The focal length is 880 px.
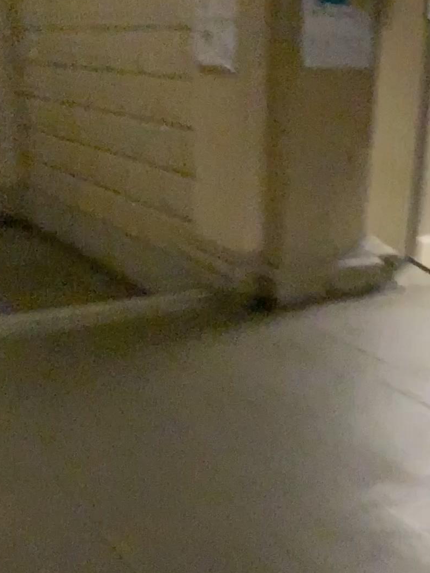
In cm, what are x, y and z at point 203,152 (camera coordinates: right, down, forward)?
(-6, -72, 484)

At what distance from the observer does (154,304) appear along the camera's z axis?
181 inches

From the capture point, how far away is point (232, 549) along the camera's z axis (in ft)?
7.67

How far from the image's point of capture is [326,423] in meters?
3.16

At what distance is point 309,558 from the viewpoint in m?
2.30

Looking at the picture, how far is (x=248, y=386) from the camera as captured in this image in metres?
3.51

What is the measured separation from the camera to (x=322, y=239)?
4.74 meters

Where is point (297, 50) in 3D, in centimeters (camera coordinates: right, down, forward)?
(41, -115, 441)

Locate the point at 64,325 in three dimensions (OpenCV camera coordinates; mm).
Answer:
(-727, 188, 4295)

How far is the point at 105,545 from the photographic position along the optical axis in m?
2.36

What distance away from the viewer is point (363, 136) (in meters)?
4.75

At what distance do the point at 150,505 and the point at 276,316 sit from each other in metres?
2.02

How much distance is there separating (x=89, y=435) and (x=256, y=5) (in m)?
2.45

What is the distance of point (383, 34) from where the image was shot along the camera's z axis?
4.89 meters
